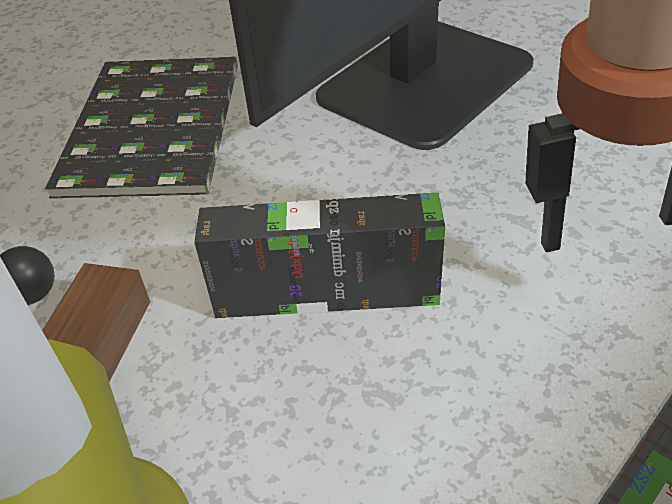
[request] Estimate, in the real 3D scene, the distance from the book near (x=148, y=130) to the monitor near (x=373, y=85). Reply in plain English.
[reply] Looks like 25 centimeters.
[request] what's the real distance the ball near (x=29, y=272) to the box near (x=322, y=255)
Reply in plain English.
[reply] Roughly 25 centimeters.
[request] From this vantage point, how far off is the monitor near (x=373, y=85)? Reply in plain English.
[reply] Roughly 81 centimeters.
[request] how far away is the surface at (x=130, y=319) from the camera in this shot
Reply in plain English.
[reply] It's roughly 58 centimeters from the lens.
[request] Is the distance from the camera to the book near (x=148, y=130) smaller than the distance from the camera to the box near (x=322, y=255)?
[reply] No
